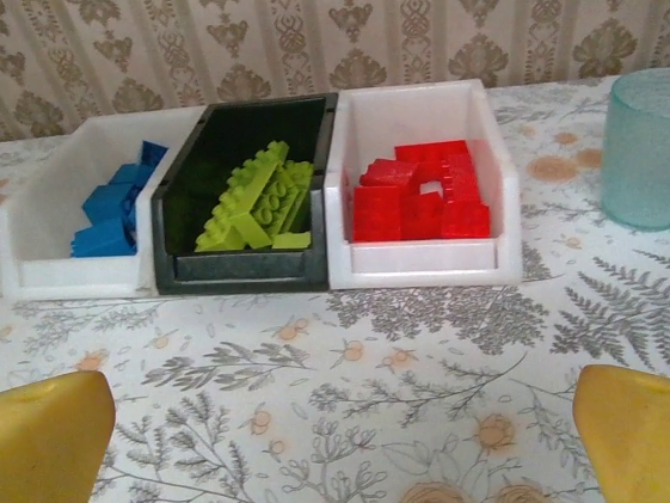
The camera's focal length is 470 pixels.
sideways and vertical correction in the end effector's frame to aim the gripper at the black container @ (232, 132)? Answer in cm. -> 10 left, 4 down
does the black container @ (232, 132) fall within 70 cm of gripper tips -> Yes
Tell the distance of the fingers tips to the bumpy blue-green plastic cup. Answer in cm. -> 29
